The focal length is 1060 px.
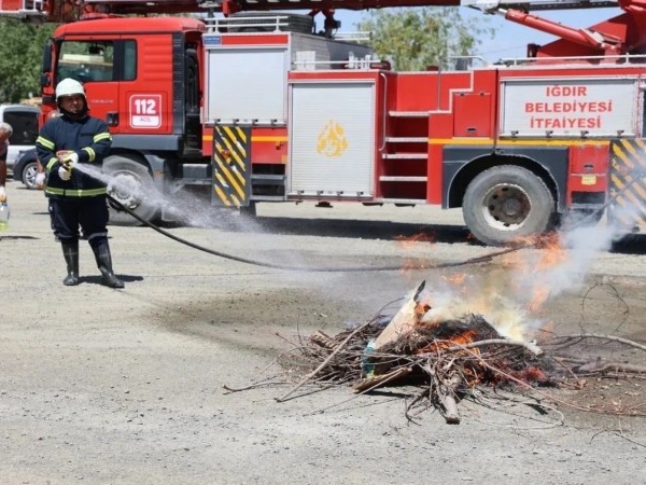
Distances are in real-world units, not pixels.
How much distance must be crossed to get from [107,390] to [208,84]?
9.53m

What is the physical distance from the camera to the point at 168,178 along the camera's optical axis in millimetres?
15709

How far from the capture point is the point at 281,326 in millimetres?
8308

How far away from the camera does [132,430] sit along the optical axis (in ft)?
18.0

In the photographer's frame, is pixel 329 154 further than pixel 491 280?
Yes

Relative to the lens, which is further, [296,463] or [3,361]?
[3,361]

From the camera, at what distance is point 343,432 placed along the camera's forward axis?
5.51 m

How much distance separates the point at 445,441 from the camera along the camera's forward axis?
17.8 ft

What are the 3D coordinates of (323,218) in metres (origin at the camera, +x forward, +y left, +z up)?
(18.50, -0.01, 0.42)

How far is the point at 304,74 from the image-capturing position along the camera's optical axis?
48.6 ft

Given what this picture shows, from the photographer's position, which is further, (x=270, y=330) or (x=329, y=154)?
(x=329, y=154)

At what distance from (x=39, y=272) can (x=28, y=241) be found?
9.31 ft

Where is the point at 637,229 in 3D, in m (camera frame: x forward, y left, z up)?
(14.12, -4.16, 0.18)

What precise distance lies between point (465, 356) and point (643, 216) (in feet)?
24.9

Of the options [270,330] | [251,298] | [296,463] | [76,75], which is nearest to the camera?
[296,463]

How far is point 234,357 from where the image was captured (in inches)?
284

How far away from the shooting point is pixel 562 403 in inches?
239

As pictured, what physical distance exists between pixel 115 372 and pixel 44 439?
141 centimetres

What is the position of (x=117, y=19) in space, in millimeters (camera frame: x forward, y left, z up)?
(15741, 3048, 3305)

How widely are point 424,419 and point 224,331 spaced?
267 cm

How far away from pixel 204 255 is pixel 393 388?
650cm

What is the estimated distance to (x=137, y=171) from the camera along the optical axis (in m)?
15.7

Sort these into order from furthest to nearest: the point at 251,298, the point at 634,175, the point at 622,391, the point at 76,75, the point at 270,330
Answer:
the point at 76,75 > the point at 634,175 > the point at 251,298 > the point at 270,330 > the point at 622,391
